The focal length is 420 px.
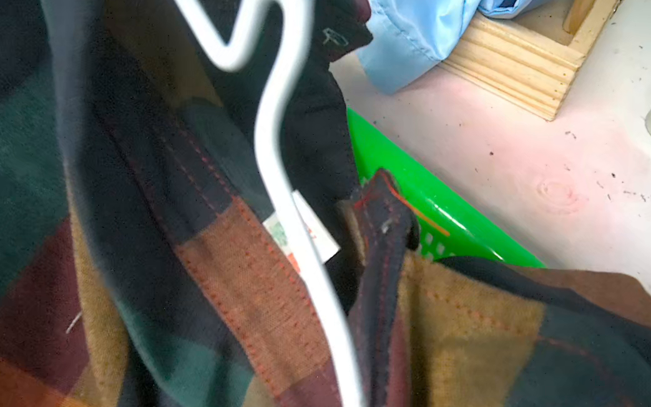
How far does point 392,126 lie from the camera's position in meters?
0.340

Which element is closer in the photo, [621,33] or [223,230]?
[223,230]

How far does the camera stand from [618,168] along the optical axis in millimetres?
305

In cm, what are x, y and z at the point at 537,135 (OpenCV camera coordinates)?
(17.2, -5.0, 32.5)

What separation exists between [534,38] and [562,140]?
0.254 ft

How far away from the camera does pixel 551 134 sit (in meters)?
0.325

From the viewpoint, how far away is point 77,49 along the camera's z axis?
8.4cm

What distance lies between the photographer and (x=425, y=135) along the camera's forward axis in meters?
0.333

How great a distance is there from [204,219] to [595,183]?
307 mm

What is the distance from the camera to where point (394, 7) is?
290 millimetres

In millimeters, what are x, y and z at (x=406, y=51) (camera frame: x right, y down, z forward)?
(62, -103, 316)

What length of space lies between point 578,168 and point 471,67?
11.4cm

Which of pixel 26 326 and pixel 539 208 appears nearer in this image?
pixel 26 326

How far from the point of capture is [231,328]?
0.096 meters

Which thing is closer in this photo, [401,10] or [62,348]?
[62,348]

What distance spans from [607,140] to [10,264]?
1.222ft

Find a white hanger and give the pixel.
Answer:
(326, 310)

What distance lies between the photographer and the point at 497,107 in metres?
0.342
